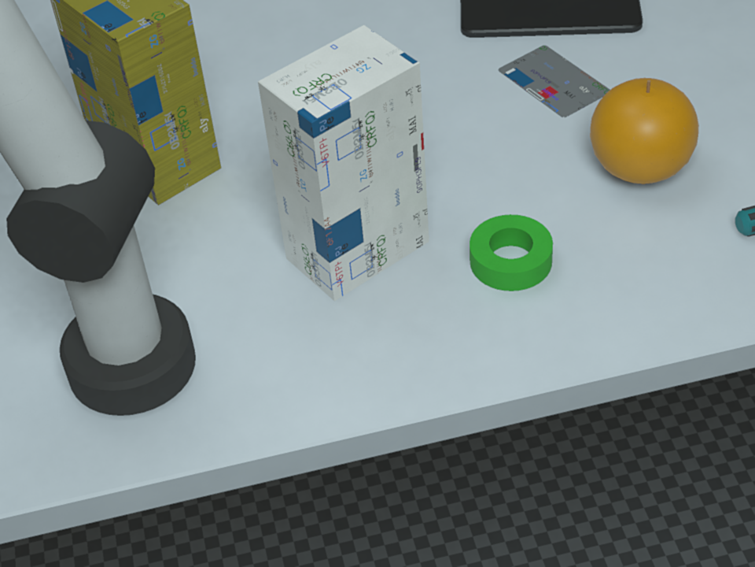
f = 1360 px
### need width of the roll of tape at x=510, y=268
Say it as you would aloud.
Six centimetres

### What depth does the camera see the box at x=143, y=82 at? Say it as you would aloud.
Ninety-nine centimetres

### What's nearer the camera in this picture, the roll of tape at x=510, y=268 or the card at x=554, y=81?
The roll of tape

